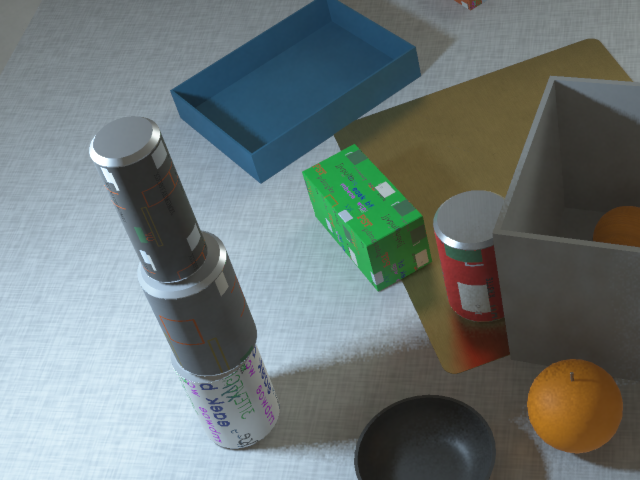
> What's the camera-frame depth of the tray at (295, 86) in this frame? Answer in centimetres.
About 140.9 centimeters.
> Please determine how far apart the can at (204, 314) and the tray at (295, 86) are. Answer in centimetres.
About 54.2 centimeters.
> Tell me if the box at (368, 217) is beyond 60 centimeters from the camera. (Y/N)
Y.
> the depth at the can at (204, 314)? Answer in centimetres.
About 92.9 centimeters.
